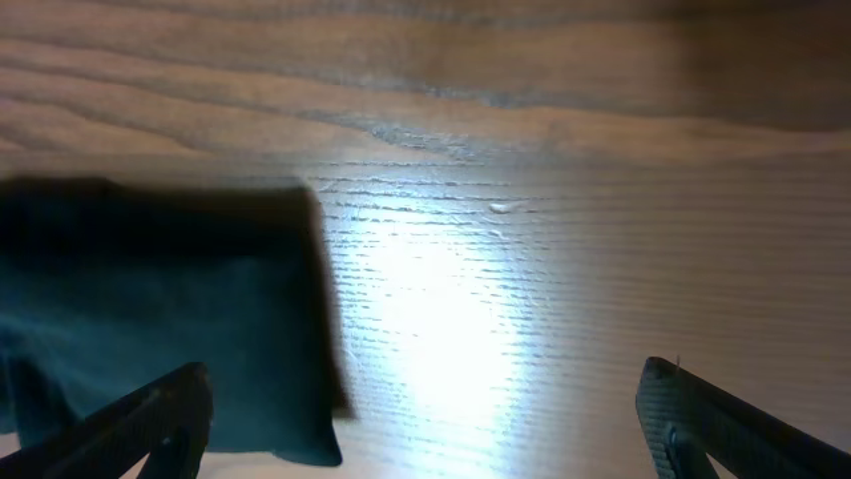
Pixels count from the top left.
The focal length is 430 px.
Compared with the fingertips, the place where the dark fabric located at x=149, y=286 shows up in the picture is higher.
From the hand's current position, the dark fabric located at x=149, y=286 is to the left.
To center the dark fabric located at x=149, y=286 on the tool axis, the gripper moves 4.6 in to the left and 1.0 in down.
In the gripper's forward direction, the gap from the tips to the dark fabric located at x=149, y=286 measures 3.4 in.
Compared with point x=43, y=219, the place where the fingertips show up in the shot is lower.
